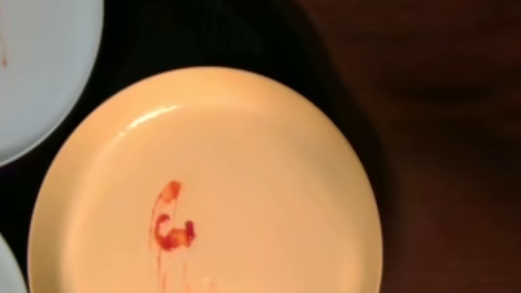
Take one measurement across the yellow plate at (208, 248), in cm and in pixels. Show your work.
Real span ≈ 18.1 cm
Opposite edges: (30, 257), (382, 257)
Span in the image = 382 − 30 = 352 px
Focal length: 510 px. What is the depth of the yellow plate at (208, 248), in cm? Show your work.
Distance = focal length × real span / span in the image = 510 × 18.1 / 352 = 26.2 cm
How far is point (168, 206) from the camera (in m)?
0.269
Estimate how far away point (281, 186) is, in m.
0.256
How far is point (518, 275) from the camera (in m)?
0.253
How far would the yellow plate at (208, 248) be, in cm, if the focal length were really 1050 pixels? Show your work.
Distance = focal length × real span / span in the image = 1050 × 18.1 / 352 = 54.0 cm
